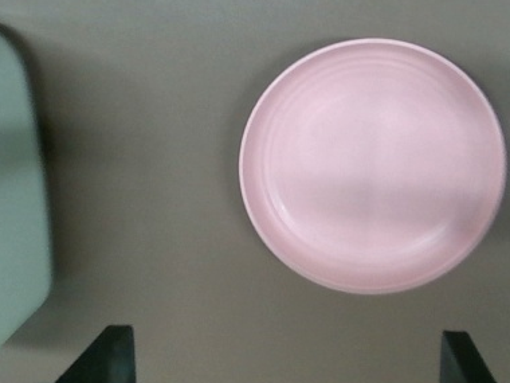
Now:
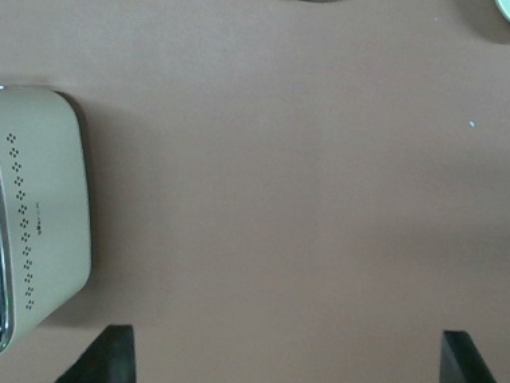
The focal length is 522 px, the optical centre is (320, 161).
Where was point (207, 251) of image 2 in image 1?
[216, 266]
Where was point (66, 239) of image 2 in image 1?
[5, 256]
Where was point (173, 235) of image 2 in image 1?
[169, 242]
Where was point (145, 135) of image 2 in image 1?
[129, 96]
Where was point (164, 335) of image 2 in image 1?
[154, 368]
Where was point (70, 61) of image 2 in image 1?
out of view
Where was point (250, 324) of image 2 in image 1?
[272, 362]
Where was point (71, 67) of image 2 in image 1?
out of view
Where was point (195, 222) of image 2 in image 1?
[200, 225]
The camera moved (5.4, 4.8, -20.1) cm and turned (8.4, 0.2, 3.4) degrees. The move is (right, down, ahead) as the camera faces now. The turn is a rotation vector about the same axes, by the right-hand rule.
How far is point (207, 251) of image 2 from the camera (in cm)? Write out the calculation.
Match in image 1: (216, 266)
Lens distortion: small
Without the rotation = (216, 266) rotated by (-8.4, -0.2, -3.4) degrees = (219, 355)
Parallax in y = 355 - 251 = 104 px
Pixels from centre = 355 - 161 = 194 px
Depth = (focal length * move down - pixels from centre * move ahead) / parallax = (522 * 4.8 - 194 * (-20.1)) / 104 = (2505.6 - (-3899.4)) / 104 = 6405 / 104 = 61.6 cm
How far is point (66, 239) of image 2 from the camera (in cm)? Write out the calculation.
Match in image 1: (5, 256)
Lens distortion: small
Without the rotation = (5, 256) rotated by (-8.4, -0.2, -3.4) degrees = (-2, 358)
Parallax in y = 358 - 239 = 119 px
Pixels from centre = 358 - 161 = 197 px
Depth = (focal length * move down - pixels from centre * move ahead) / parallax = (522 * 4.8 - 197 * (-20.1)) / 119 = (2505.6 - (-3959.7)) / 119 = 6465.3 / 119 = 54.3 cm
